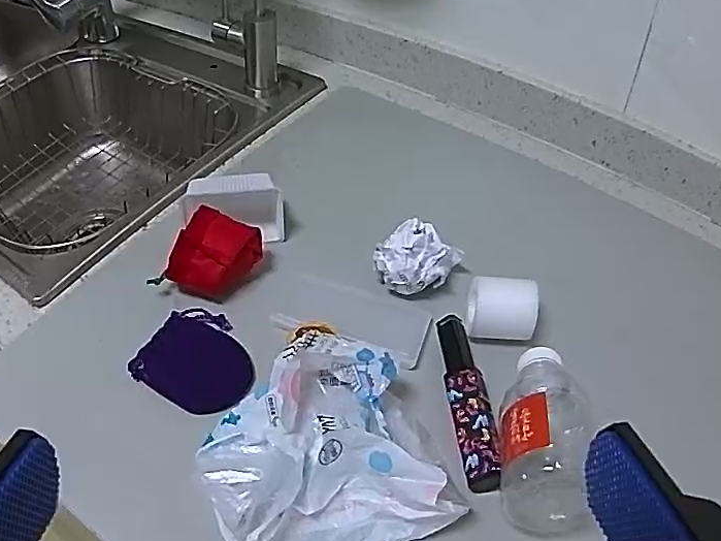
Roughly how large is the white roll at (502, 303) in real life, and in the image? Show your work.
Physical size ≈ 4.3 cm
Opposite edges: (500, 340), (505, 278)
Size in pixels = sqrt((505 - 500)^2 + (340 - 278)^2) = 62 px
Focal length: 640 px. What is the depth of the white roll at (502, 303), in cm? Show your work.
Distance from the camera = focal length * physical size / size in pixels = 640 * 4.3 / 62 = 44.4 cm
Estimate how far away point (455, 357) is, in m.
0.417
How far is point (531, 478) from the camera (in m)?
0.313
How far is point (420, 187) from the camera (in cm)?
56.8
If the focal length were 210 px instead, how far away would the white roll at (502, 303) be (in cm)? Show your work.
Distance from the camera = focal length * physical size / size in pixels = 210 * 4.3 / 62 = 14.6 cm
